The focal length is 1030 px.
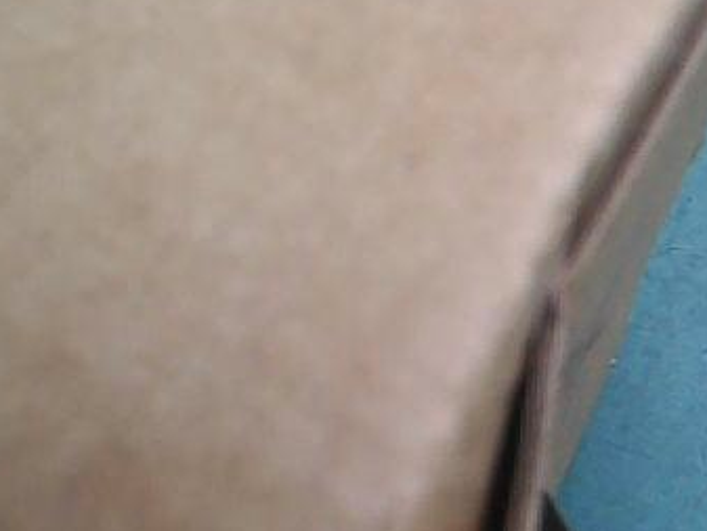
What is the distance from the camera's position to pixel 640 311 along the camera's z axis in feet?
0.809

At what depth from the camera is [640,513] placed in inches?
9.25

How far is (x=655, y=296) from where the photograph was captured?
24.7 cm

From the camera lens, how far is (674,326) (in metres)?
0.245

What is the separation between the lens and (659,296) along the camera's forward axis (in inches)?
9.74
